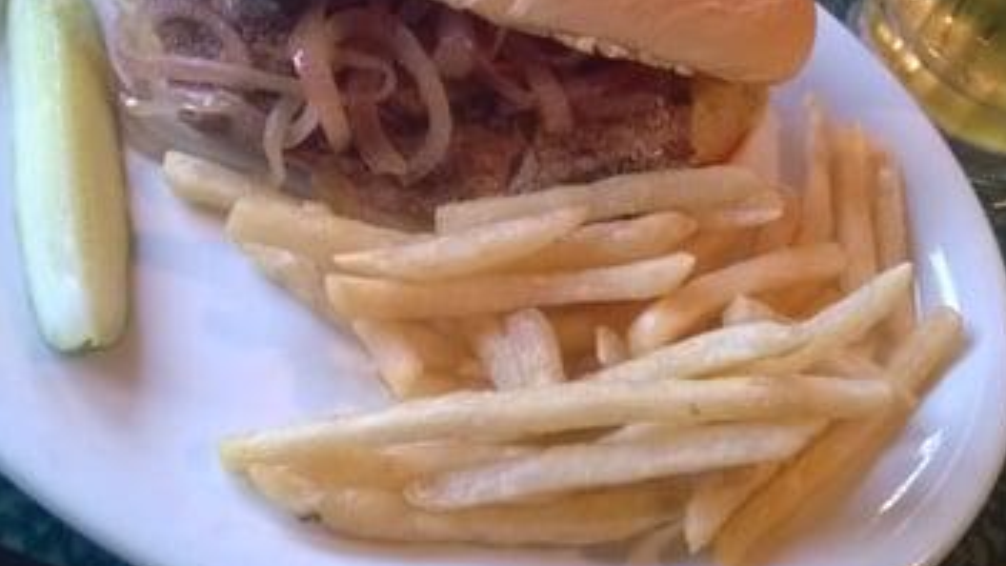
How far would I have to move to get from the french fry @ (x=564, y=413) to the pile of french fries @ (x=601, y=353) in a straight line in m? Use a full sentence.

The estimated distance from the pile of french fries @ (x=601, y=353) to the french fry @ (x=564, y=413) is 0.038 m.

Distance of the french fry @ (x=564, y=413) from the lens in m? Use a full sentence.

The depth of the french fry @ (x=564, y=413) is 0.499 m.

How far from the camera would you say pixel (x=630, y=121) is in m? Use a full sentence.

Measured from the camera, pixel (x=630, y=121) is 0.596 m away.

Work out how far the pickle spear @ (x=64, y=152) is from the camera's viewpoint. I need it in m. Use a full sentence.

The pickle spear @ (x=64, y=152) has a depth from the camera of 0.555 m.

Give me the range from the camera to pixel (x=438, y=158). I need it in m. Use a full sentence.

Along the camera's viewing axis, pixel (x=438, y=158) is 0.585 m out.

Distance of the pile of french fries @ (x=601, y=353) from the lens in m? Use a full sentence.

From the viewpoint of this photo, the pile of french fries @ (x=601, y=353) is 0.534 m away.

